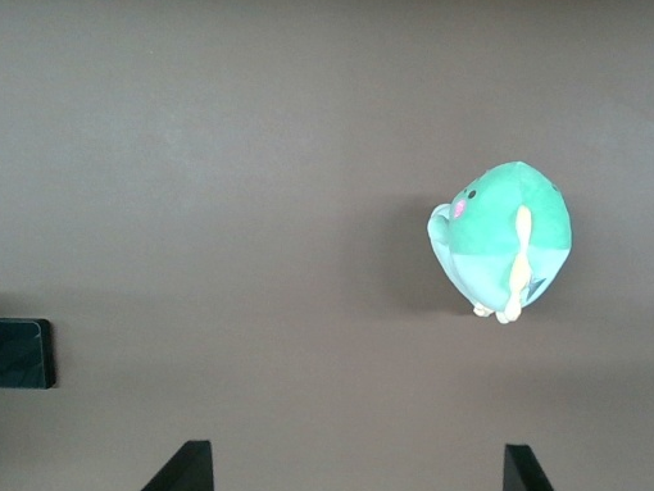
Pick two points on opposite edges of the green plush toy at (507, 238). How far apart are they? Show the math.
Real size ~ 10.8 cm
Edge pixels: (469, 184), (544, 291)
Apparent size = sqrt((544 - 469)**2 + (291 - 184)**2) = 131 px
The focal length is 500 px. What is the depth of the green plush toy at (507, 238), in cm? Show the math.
Distance = focal length * real size / apparent size = 500 * 10.8 / 131 = 41.2 cm
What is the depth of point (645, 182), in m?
0.557
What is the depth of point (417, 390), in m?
0.594
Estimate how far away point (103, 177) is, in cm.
57.1
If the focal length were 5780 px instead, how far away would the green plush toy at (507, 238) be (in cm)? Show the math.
Distance = focal length * real size / apparent size = 5780 * 10.8 / 131 = 476.5 cm
